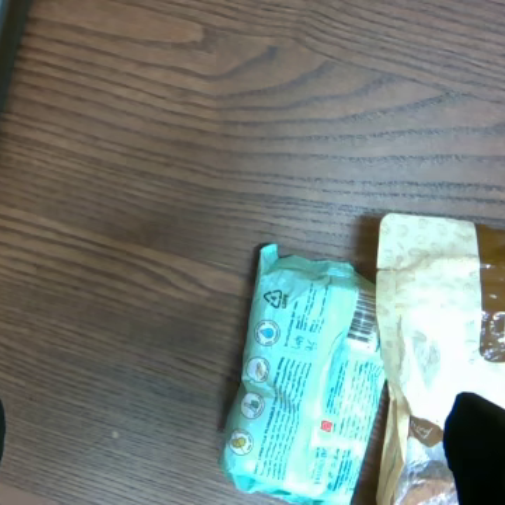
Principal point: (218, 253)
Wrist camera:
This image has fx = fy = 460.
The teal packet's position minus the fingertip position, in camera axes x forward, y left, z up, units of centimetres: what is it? 13.1, -4.4, -4.3
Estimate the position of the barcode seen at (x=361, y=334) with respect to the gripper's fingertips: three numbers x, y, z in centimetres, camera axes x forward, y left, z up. 13.2, -7.2, -0.7
